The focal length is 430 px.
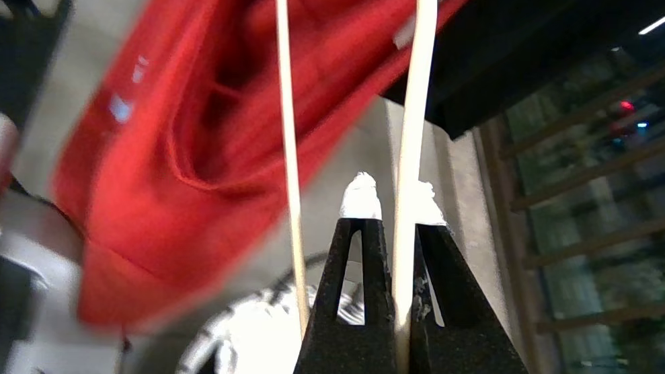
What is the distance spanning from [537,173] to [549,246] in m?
0.16

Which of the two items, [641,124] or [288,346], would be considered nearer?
[288,346]

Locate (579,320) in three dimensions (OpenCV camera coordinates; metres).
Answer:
(0.431, 0.233, 0.725)

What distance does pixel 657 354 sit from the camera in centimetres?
62.8

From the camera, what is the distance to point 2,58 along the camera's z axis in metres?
0.36

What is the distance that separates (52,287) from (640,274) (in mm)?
836

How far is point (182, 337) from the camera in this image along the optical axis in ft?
2.12

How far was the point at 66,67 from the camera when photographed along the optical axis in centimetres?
94.1

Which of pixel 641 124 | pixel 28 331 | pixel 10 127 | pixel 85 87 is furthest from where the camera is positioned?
pixel 85 87

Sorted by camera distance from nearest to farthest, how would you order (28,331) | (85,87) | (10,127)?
(10,127), (28,331), (85,87)

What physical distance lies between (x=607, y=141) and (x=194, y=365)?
2.515ft

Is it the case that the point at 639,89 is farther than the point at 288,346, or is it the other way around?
the point at 639,89

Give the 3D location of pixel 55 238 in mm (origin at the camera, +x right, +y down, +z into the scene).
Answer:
(-320, 60, 508)

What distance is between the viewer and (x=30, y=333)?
1.500 feet

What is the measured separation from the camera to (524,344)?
0.78 m

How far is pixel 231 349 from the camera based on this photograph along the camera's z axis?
1.672ft

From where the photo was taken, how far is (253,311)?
0.53 metres

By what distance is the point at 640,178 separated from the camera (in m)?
0.71

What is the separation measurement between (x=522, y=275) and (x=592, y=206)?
0.590 ft

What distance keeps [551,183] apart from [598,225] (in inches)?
4.79

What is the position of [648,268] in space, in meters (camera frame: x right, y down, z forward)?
(0.510, 0.130, 0.667)

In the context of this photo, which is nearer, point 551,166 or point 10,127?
point 10,127

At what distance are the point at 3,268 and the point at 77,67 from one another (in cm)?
62.2
